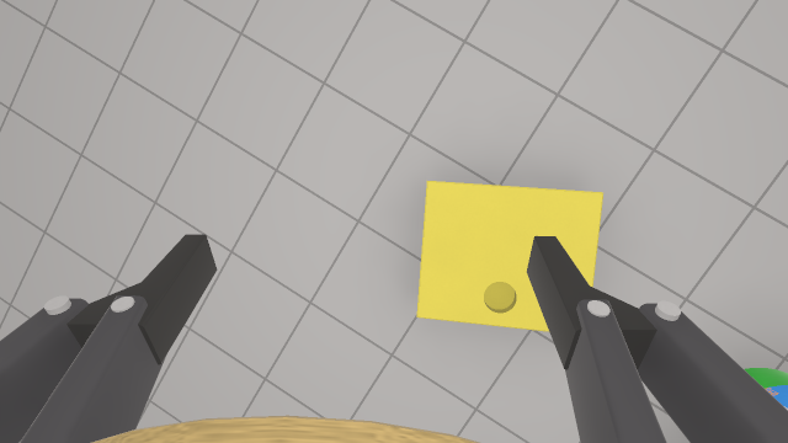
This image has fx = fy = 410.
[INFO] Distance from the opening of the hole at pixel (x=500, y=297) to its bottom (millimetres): 5
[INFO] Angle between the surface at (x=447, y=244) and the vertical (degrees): 90
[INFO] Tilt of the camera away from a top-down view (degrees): 9
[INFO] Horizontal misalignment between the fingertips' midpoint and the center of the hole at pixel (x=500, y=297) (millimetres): 48
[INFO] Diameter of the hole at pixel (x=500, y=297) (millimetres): 12
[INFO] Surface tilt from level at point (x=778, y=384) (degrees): 89
